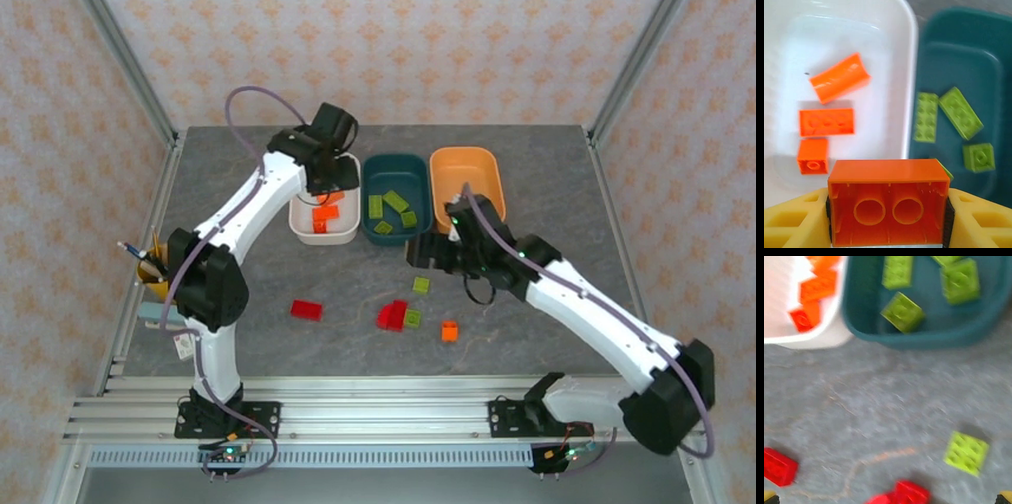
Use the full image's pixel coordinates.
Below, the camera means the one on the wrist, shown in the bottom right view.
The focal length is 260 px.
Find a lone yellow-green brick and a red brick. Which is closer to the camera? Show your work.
Lone yellow-green brick: pixel (967, 451), depth ≈ 24.1 cm
Red brick: pixel (774, 465), depth ≈ 34.6 cm
Depths: 24.1 < 34.6
Closer to the camera: lone yellow-green brick
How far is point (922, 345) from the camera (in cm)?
26.1
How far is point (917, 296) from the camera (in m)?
0.302
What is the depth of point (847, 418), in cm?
32.8
